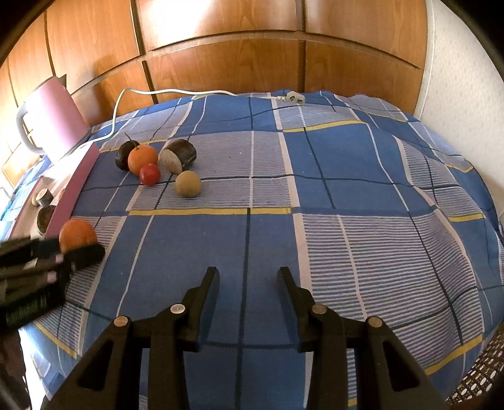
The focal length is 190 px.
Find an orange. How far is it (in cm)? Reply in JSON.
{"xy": [142, 155], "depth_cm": 20.0}
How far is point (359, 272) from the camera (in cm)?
12.2
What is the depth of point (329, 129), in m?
0.234
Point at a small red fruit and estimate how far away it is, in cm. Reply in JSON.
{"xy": [149, 175], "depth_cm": 19.0}
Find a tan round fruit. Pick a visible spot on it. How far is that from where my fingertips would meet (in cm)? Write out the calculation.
Where the fingertips would meet: at (249, 273), depth ≈ 12.9 cm
Tan round fruit: at (188, 183), depth ≈ 17.3 cm
Forward = object depth - fingertip depth = 17.3 - 12.9 = 4.4 cm
Right of the fingertips ≈ -5.7 cm
Down from the fingertips ≈ -7.1 cm
Straight-line distance = √(forward² + right² + down²) = √(4.4² + (-5.7)² + (-7.1)²) = 10.1 cm
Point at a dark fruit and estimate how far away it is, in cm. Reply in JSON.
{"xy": [123, 153], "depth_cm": 20.6}
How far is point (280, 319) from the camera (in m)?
0.106
